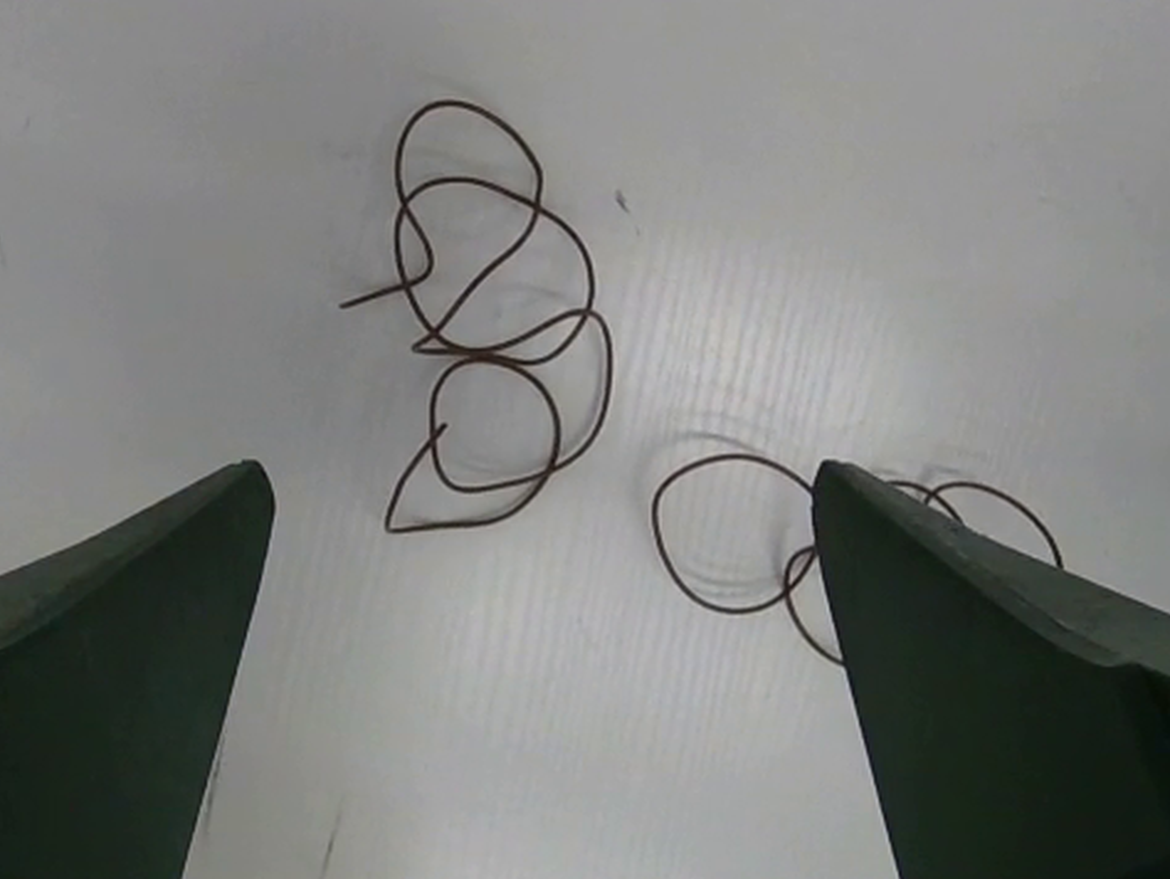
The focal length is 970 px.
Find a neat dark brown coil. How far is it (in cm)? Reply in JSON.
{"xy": [435, 344], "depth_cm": 29.8}
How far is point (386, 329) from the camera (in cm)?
29.7
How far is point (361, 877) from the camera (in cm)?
32.7
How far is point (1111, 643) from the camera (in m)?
0.08
